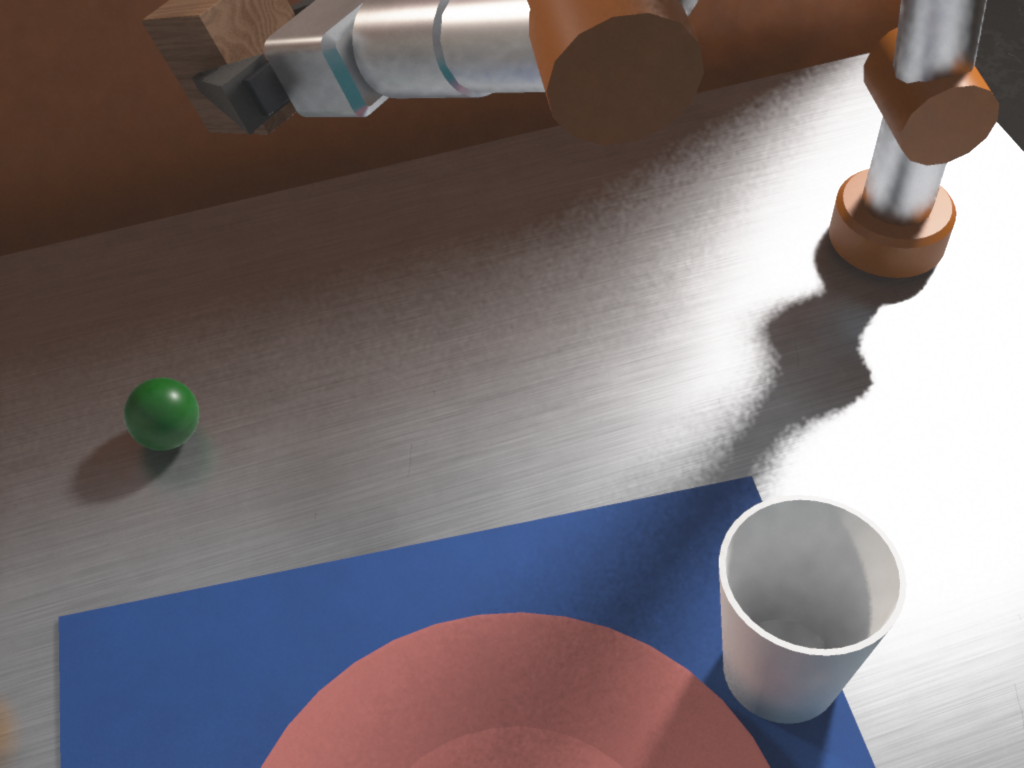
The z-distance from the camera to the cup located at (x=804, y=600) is 67.6 centimetres.
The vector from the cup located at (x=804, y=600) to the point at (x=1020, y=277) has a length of 31.3 centimetres.
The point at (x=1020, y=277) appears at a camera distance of 85.5 centimetres.
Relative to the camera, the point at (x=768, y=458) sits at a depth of 76.6 centimetres.
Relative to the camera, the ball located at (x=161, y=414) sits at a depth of 74.6 centimetres.
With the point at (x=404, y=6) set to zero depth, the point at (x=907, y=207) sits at 27.6 centimetres.
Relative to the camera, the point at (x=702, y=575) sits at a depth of 71.4 centimetres.
